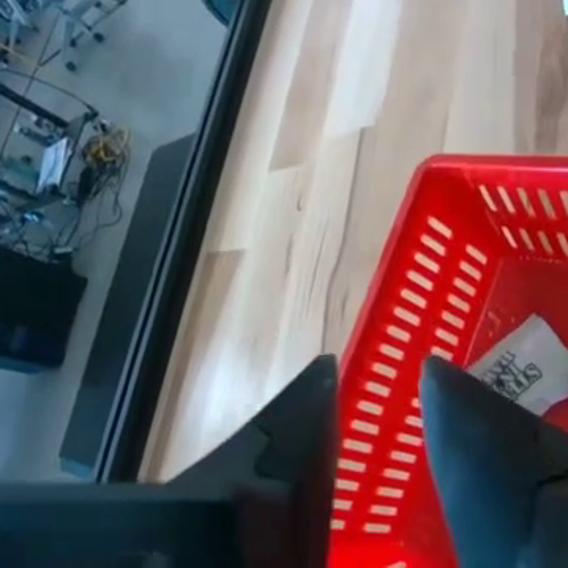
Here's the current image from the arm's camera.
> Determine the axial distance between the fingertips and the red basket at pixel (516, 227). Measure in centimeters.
~8.6 cm
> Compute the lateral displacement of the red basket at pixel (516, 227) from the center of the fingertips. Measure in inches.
right by 2.2 in
